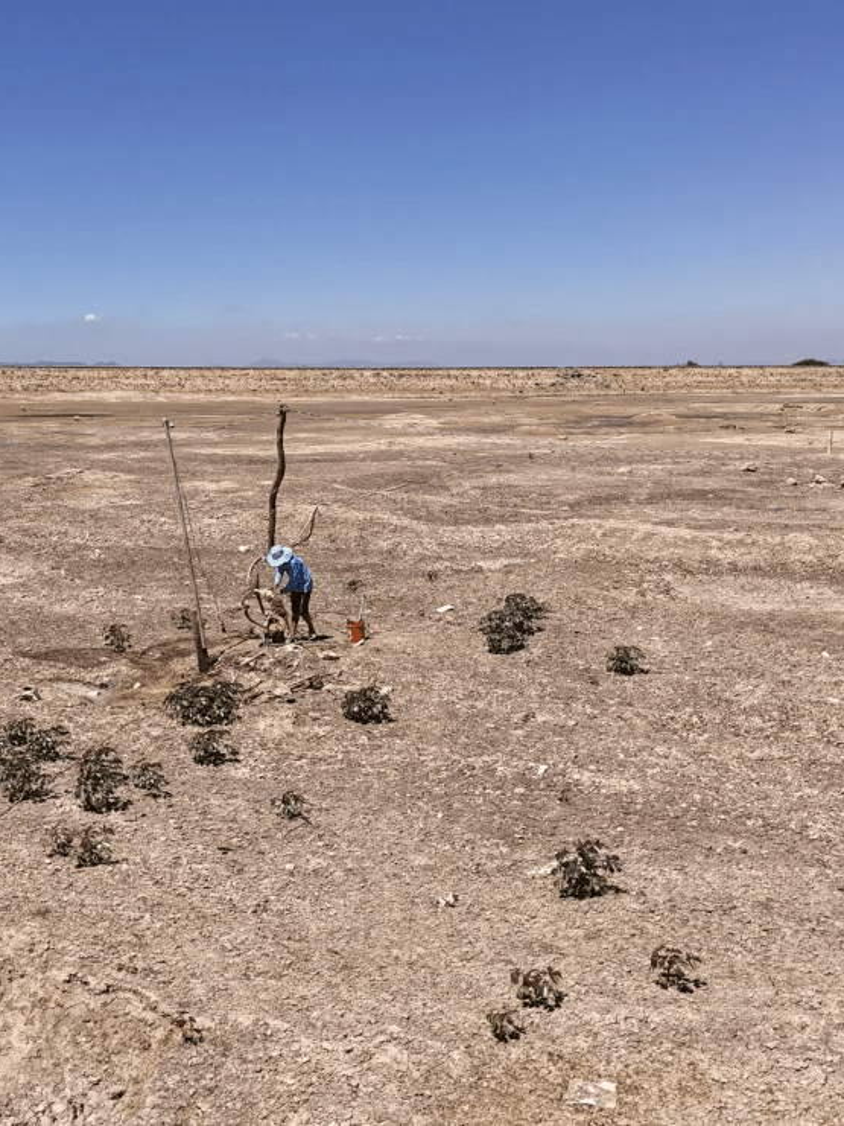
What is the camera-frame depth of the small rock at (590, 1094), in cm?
561.3
